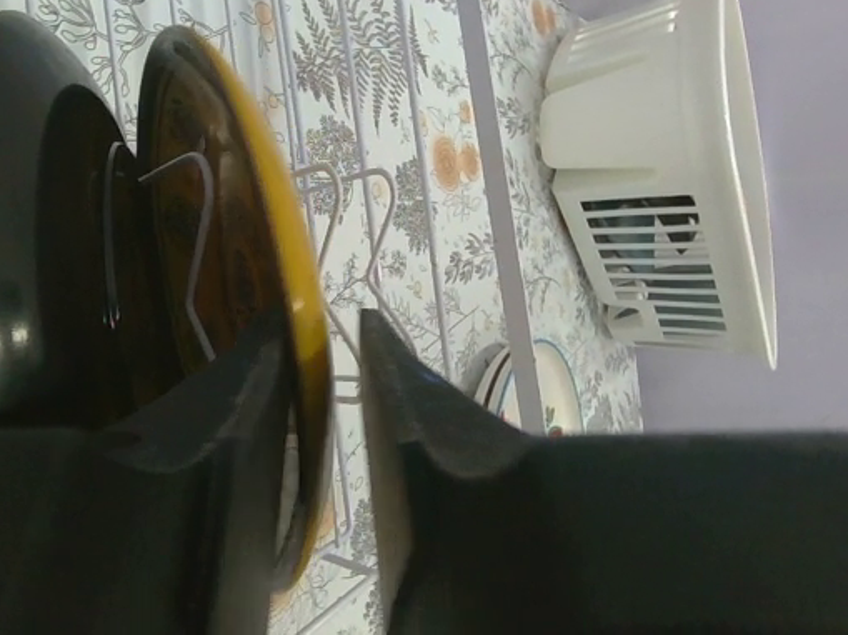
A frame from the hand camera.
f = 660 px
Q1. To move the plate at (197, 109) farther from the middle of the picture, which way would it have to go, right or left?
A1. left

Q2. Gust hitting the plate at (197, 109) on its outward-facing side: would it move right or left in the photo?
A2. right

